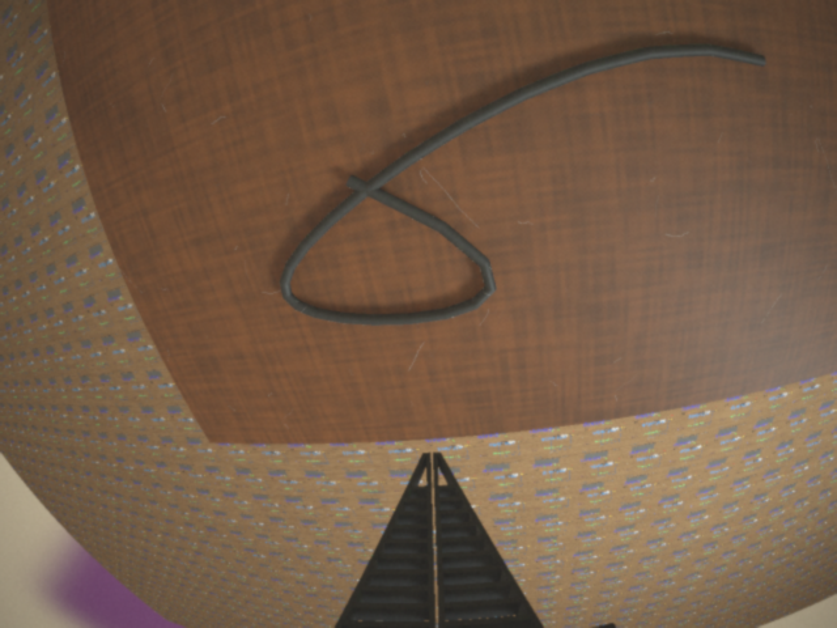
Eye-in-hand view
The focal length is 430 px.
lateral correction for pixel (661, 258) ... right
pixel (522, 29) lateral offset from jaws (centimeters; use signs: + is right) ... +4.2
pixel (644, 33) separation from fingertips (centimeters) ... 20.7
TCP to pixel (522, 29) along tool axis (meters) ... 0.082
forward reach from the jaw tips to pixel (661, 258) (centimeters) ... 8.2
